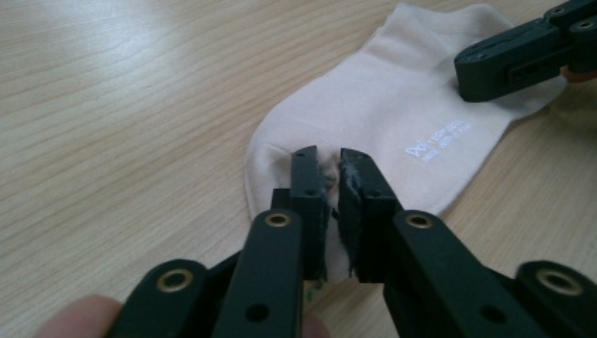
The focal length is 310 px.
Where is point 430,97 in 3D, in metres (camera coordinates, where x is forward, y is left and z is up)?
(0.146, -0.063, 0.034)

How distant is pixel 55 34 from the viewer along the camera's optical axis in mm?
144

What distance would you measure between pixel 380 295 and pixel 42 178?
0.123 m

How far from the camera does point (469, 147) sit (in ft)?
0.427

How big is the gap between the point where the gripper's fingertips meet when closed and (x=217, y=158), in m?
0.044

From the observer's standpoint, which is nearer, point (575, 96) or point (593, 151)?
point (593, 151)

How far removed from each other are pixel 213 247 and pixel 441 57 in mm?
148

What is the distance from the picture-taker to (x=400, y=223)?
67mm

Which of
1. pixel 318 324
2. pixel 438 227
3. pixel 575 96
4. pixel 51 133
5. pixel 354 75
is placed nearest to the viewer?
pixel 438 227

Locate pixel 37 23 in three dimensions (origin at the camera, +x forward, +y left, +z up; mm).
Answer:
(146, 126, 70)

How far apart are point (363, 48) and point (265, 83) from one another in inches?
2.25

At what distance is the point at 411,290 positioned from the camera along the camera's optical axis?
0.061 m

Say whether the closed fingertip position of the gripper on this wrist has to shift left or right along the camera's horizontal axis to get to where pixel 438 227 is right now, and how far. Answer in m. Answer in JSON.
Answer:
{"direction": "right", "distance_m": 0.020}

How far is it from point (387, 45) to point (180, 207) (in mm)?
129

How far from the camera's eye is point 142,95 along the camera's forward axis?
132mm

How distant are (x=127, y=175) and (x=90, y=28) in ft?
0.297

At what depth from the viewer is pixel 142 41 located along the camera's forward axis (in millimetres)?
151

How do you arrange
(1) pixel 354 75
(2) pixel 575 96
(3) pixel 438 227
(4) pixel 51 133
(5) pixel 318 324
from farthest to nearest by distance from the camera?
1. (2) pixel 575 96
2. (1) pixel 354 75
3. (4) pixel 51 133
4. (5) pixel 318 324
5. (3) pixel 438 227

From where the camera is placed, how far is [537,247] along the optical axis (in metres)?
0.122

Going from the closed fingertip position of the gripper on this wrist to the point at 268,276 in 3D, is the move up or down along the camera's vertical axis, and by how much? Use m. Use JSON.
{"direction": "down", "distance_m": 0.018}

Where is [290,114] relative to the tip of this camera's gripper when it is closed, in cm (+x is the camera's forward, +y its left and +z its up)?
(0.1, 1.3, 2.2)

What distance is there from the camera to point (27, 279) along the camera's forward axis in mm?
89

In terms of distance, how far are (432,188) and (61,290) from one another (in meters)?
0.123

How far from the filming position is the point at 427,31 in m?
0.164

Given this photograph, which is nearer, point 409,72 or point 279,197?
point 279,197

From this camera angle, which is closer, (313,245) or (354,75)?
(313,245)

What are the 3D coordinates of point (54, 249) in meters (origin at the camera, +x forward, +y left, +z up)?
(0.094, 0.076, -0.025)
